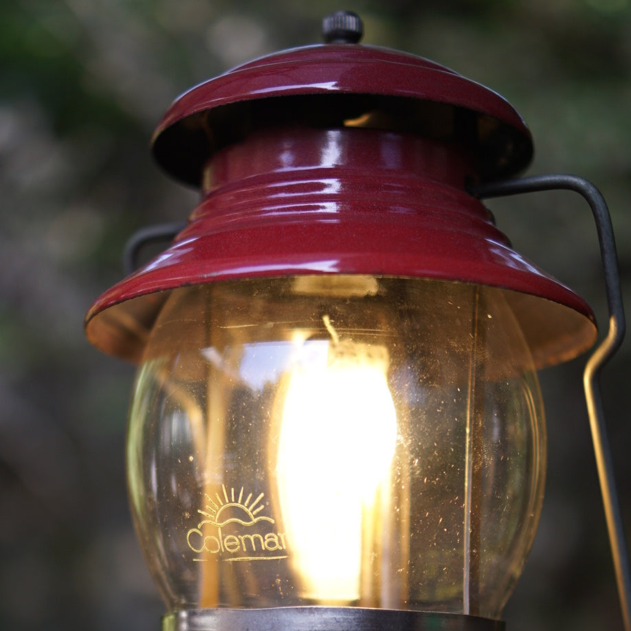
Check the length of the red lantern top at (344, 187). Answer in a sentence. The longest measurement of the red lantern top at (344, 187) is around 108 mm.
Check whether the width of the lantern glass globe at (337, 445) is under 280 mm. yes
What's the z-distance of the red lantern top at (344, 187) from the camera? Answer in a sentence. In camera coordinates, the red lantern top at (344, 187) has a depth of 484 mm.
